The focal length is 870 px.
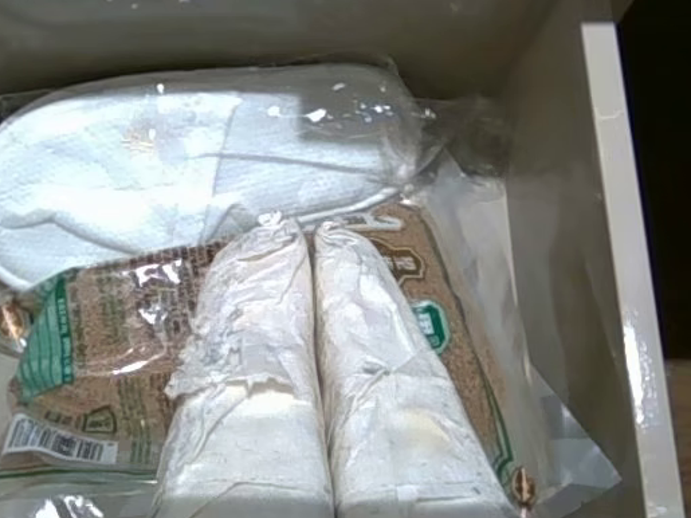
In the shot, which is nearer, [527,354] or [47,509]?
[47,509]

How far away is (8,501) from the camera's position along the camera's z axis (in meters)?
0.354

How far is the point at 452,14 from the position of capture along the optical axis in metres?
0.471

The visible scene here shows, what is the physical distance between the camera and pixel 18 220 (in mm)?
489

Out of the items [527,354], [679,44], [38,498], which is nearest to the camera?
[38,498]

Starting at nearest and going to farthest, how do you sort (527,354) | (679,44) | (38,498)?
(38,498), (527,354), (679,44)

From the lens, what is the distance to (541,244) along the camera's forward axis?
487 mm

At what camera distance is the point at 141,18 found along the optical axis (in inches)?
17.90

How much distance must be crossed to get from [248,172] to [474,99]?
6.20 inches

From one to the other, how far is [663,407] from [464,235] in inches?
7.53

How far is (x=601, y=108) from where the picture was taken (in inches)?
16.33

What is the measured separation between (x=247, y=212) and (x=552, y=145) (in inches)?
6.71

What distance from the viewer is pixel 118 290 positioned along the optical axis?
46.2cm

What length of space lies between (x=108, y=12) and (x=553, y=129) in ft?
0.784

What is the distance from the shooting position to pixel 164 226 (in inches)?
19.55

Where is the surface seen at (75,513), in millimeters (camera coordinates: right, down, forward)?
(-117, 110, 358)

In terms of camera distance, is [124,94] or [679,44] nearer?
[124,94]

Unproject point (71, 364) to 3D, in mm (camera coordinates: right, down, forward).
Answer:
(-145, 56, 440)

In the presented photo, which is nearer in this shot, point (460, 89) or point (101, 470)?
point (101, 470)

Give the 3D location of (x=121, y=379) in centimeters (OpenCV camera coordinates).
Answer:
(-11.7, 6.3, 43.8)

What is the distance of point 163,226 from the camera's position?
0.496m

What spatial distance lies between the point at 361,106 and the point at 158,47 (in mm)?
121

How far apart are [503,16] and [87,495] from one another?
322 millimetres
